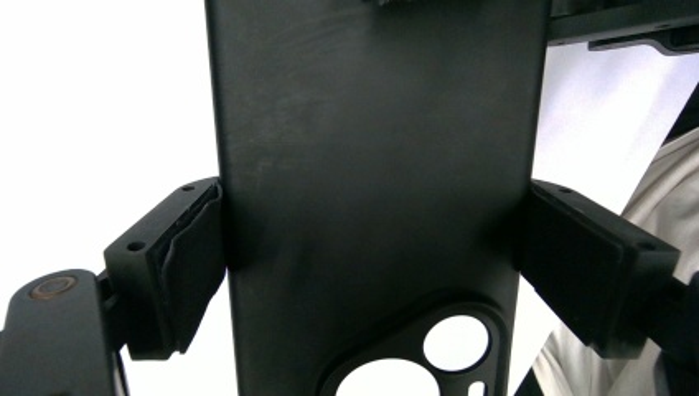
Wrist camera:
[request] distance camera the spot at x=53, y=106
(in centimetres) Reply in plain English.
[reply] 17.4 cm or so.
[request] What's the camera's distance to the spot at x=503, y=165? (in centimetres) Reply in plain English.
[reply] The depth is 7.9 cm.
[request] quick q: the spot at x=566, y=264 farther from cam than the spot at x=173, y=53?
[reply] nope
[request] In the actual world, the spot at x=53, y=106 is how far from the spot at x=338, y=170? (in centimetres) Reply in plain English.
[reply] About 17.6 cm apart.
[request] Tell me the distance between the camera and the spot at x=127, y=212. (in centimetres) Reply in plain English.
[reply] The spot at x=127, y=212 sits about 18.8 cm away.
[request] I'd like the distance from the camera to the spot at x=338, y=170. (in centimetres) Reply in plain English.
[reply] Its depth is about 7.8 cm.
